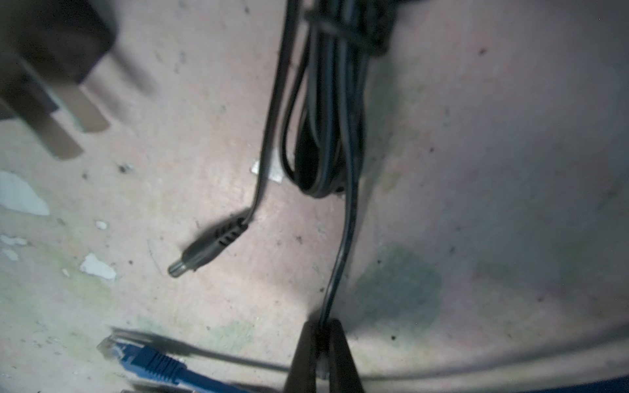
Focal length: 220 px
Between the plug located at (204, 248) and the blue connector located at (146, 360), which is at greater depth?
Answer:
The blue connector.
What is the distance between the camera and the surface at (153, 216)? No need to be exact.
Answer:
Approximately 80 mm.
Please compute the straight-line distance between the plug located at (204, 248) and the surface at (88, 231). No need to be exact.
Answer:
Approximately 53 mm.
